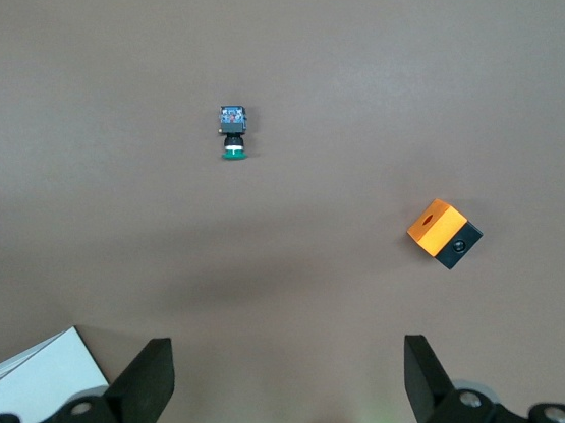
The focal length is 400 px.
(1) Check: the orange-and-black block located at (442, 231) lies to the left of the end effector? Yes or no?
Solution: No
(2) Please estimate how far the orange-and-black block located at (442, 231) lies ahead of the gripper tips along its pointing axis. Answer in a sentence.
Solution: For the fingertips to be even with the orange-and-black block located at (442, 231), the arm must advance 0.390 m.
